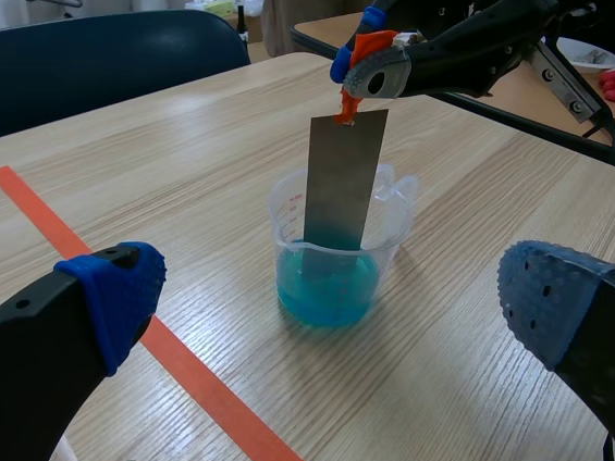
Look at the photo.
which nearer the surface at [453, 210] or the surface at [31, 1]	the surface at [453, 210]
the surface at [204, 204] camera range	40.4cm
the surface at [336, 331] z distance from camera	30.4cm
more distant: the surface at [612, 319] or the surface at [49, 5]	the surface at [49, 5]
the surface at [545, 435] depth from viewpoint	25.6cm
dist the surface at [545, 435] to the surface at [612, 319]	22.7cm
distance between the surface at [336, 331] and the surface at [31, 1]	217.8cm
